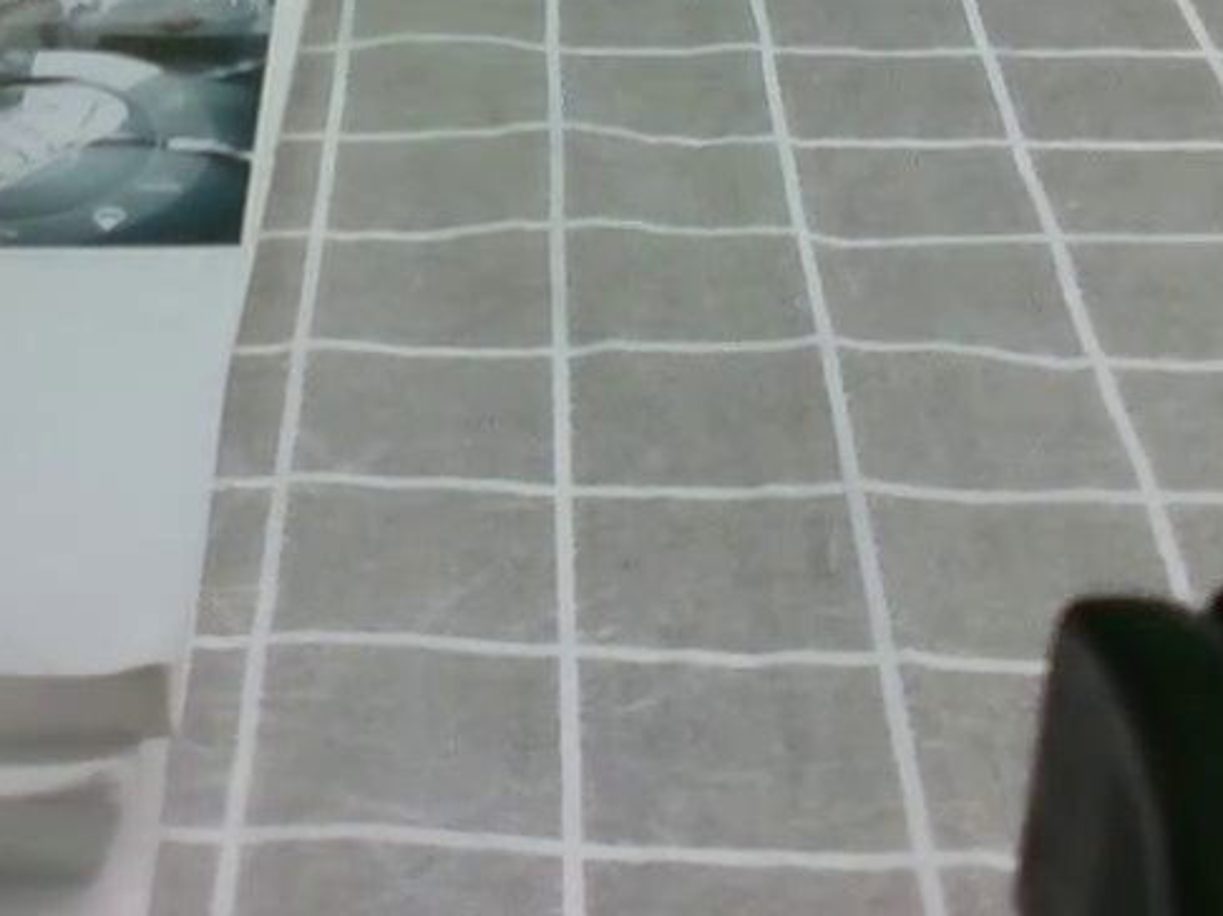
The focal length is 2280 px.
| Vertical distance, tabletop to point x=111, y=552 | 29 mm. |
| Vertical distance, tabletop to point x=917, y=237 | 0 mm. |
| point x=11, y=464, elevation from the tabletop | 29 mm. |
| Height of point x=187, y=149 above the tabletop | 31 mm. |
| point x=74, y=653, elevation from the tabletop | 29 mm. |
